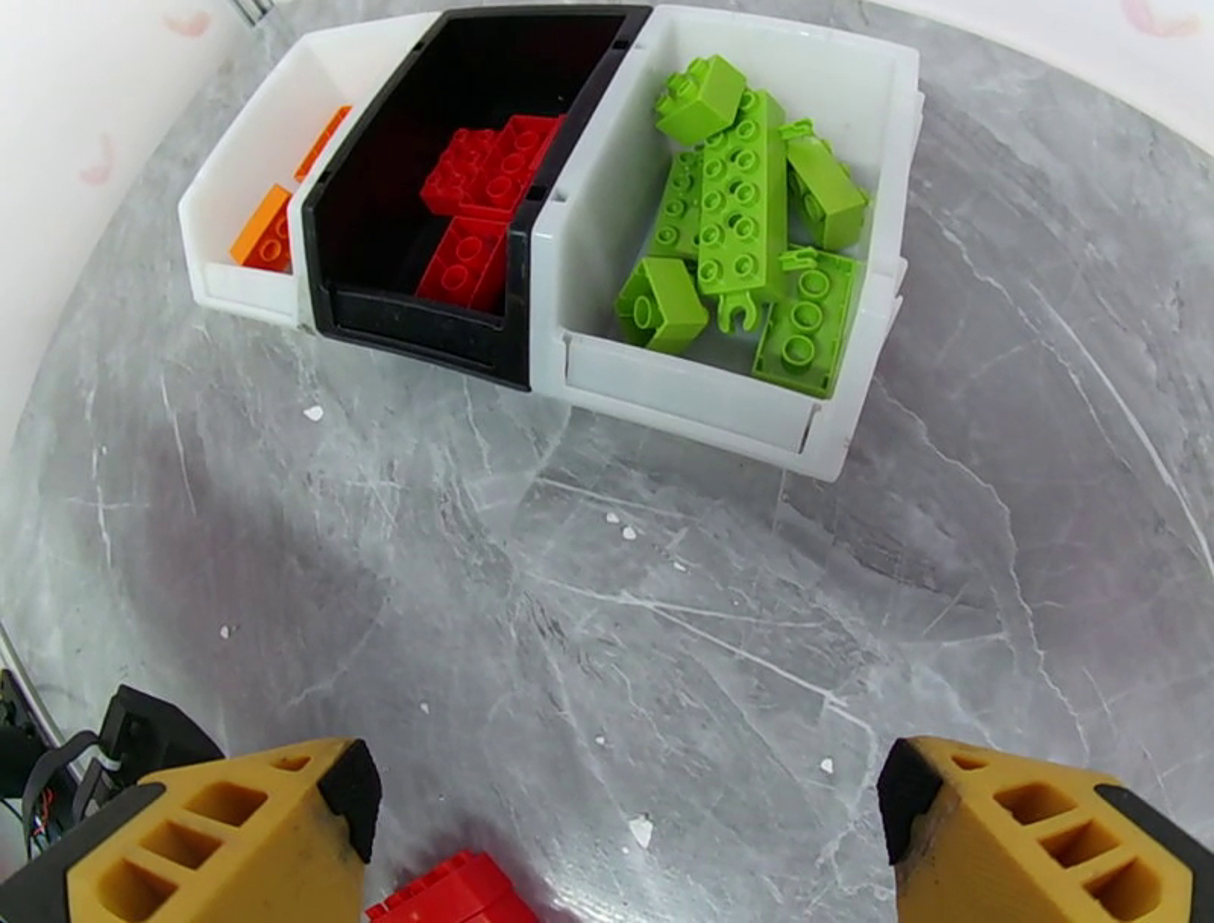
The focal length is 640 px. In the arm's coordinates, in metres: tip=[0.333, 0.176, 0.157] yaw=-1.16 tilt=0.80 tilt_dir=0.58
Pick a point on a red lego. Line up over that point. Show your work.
Red lego: pixel (465, 888)
Where the gripper would land: (700, 708)
Offset right in the picture ~ -0.087 m
Offset up in the picture ~ -0.074 m
Picture right, in the arm's axes = (cos(yaw), sin(yaw)) = (cos(-1.16), sin(-1.16)) = (0.399, -0.917)
Picture up, in the arm's axes = (-sin(yaw), cos(yaw)) = (0.917, 0.399)
Move = offset right * picture right + offset up * picture up = -0.087 * (0.399, -0.917) + (-0.074) * (0.917, 0.399) = (-0.103, 0.050) m
Goal = tip + move = (0.333, 0.176) + (-0.103, 0.050) = (0.230, 0.226) m
Distance to move = sqrt((-0.103)**2 + 0.050**2) = 0.114 m
Lined up before moving (within 0.02 m)? 0.114 >= 0.02, so no
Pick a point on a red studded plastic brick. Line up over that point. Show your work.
Red studded plastic brick: pixel (448, 184)
Where the gripper would land: (700, 708)
Offset right in the picture ~ -0.113 m
Offset up in the picture ~ 0.246 m
Picture right, in the arm's axes = (cos(yaw), sin(yaw)) = (cos(-1.16), sin(-1.16)) = (0.399, -0.917)
Picture up, in the arm's axes = (-sin(yaw), cos(yaw)) = (0.917, 0.399)
Move = offset right * picture right + offset up * picture up = -0.113 * (0.399, -0.917) + 0.246 * (0.917, 0.399) = (0.180, 0.202) m
Goal = tip + move = (0.333, 0.176) + (0.180, 0.202) = (0.513, 0.378) m
Distance to move = sqrt(0.180**2 + 0.202**2) = 0.271 m
Lined up before moving (within 0.02 m)? 0.271 >= 0.02, so no
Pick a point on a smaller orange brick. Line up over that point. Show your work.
Smaller orange brick: pixel (263, 248)
Where the gripper would land: (700, 708)
Offset right in the picture ~ -0.222 m
Offset up in the picture ~ 0.224 m
Picture right, in the arm's axes = (cos(yaw), sin(yaw)) = (cos(-1.16), sin(-1.16)) = (0.399, -0.917)
Picture up, in the arm's axes = (-sin(yaw), cos(yaw)) = (0.917, 0.399)
Move = offset right * picture right + offset up * picture up = -0.222 * (0.399, -0.917) + 0.224 * (0.917, 0.399) = (0.117, 0.293) m
Goal = tip + move = (0.333, 0.176) + (0.117, 0.293) = (0.450, 0.469) m
Distance to move = sqrt(0.117**2 + 0.293**2) = 0.315 m
Lined up before moving (within 0.02 m)? 0.315 >= 0.02, so no
